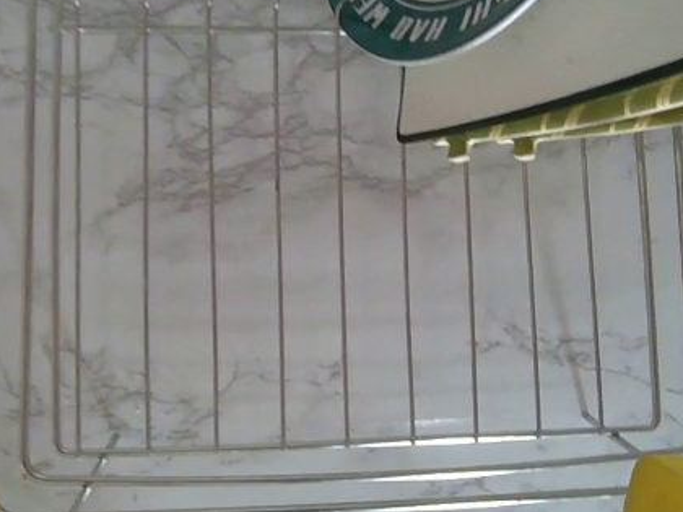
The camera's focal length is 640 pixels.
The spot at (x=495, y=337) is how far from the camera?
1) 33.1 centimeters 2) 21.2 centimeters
1)
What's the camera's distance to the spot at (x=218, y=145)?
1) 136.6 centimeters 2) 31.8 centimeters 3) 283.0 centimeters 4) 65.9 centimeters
2)
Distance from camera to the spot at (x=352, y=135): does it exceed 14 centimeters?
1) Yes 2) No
1)
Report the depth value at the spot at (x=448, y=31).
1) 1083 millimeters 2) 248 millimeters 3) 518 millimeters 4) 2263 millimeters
2)
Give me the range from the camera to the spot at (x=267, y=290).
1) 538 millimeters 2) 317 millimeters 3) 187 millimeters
2)
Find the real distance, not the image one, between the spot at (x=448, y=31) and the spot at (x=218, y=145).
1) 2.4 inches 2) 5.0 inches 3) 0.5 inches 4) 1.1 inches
2)
